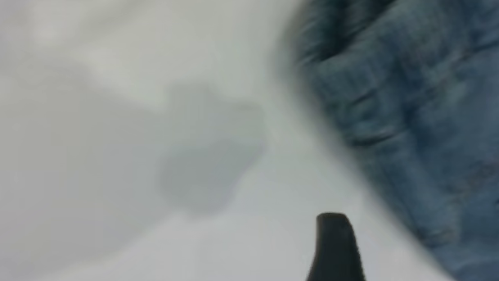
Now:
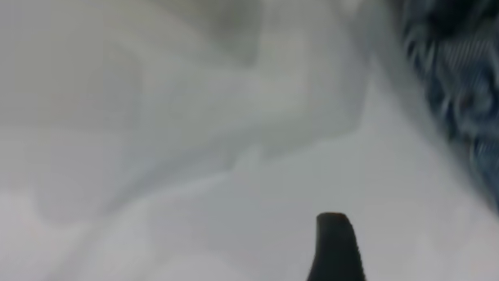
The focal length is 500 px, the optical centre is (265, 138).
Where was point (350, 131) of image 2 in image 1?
[283, 153]
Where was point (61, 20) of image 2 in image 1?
[67, 26]
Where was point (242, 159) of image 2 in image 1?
[195, 162]
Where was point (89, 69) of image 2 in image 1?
[82, 65]
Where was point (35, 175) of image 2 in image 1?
[31, 146]
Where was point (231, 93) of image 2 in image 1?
[187, 103]
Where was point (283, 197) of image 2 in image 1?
[230, 205]
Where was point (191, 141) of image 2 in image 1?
[155, 138]
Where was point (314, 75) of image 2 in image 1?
[251, 99]
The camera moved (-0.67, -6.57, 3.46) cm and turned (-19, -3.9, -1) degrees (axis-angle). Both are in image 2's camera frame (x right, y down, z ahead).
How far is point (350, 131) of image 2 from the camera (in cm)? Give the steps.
In image 1: (283, 153)
Lens distortion: small
With the camera's turn undone = (283, 153) rotated by (19, 3.9, 1) degrees = (320, -17)
Parallax in y = -17 - 131 = -148 px
Pixels from centre = -17 - 138 = -155 px
Depth = (focal length * move down - pixels from centre * move ahead) / parallax = (500 * (-6.57) - (-155) * 3.46) / (-148) = (-3285 - (-536.3)) / (-148) = -2748.7 / (-148) = 18.6 cm
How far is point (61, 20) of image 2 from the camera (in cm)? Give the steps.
In image 1: (67, 26)
Lens distortion: small
With the camera's turn undone = (67, 26) rotated by (19, 3.9, 1) degrees = (84, -168)
Parallax in y = -168 - 20 = -188 px
Pixels from centre = -168 - 138 = -306 px
Depth = (focal length * move down - pixels from centre * move ahead) / parallax = (500 * (-6.57) - (-306) * 3.46) / (-188) = (-3285 - (-1058.76)) / (-188) = -2226.24 / (-188) = 11.8 cm
